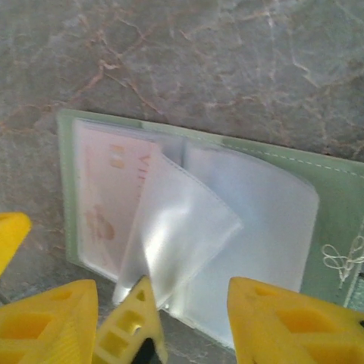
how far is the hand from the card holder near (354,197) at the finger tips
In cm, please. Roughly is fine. About 7 cm
